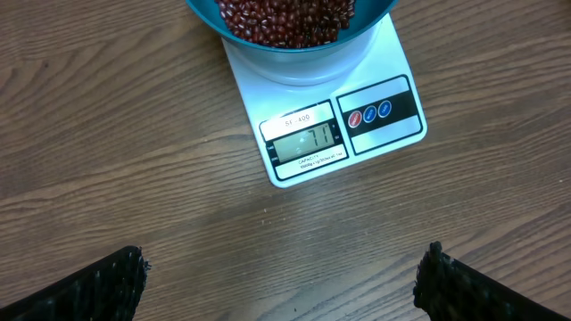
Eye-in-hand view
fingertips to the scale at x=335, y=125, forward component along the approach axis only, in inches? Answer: That'd be 7.0 inches.
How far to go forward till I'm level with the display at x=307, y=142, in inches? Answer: I'd say 6.7 inches.
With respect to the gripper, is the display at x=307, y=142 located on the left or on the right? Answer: From what I can see, right.
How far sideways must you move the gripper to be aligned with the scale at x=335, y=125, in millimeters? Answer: It comes to 44 millimeters to the right.
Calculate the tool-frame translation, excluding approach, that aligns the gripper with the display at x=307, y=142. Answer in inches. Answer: You'd move 0.7 inches to the right and 1.1 inches down.
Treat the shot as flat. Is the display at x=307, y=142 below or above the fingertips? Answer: In the shot, the display at x=307, y=142 is above the fingertips.
